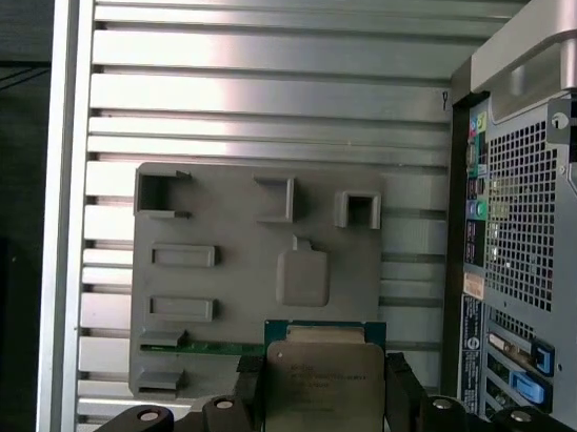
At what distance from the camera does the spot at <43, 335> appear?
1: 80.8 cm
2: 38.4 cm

2

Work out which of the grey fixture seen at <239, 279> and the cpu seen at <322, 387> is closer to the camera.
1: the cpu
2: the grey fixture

1

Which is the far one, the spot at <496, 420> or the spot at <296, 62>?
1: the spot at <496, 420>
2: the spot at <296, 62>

2

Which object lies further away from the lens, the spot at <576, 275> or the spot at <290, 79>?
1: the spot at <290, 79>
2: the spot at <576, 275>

1

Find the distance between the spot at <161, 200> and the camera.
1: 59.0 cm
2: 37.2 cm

2

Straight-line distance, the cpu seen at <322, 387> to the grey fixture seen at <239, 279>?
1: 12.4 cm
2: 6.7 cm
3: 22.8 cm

3

